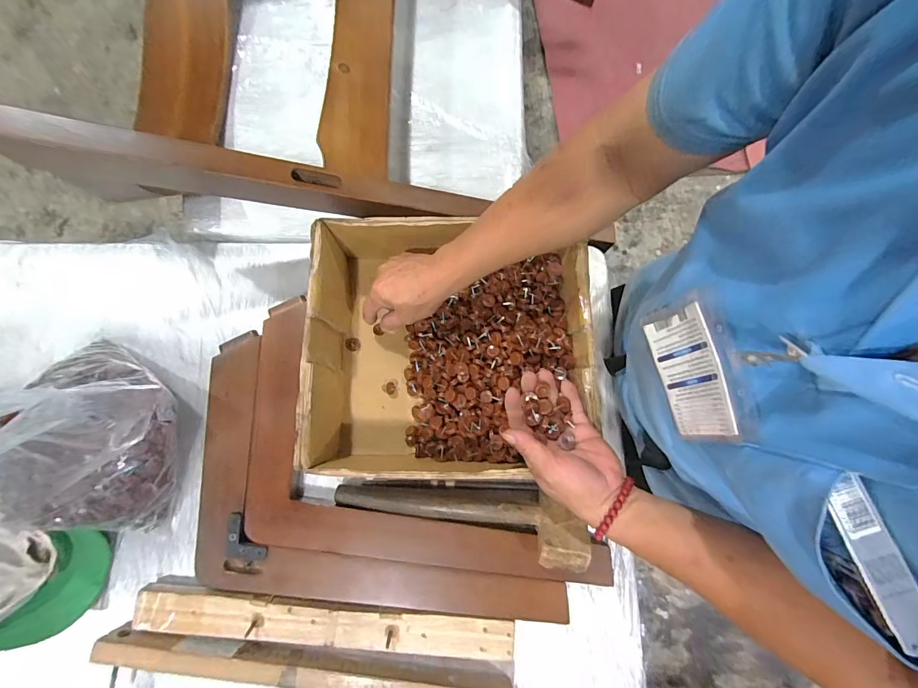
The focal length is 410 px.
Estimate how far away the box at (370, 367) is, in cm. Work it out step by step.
Edges: (300, 364), (601, 365)
Physical size ~ 37.0 cm
Apparent size = sqrt((601 - 300)**2 + (365 - 364)**2) = 301 px
Depth = focal length * physical size / apparent size = 410 * 37.0 / 301 = 50.4 cm
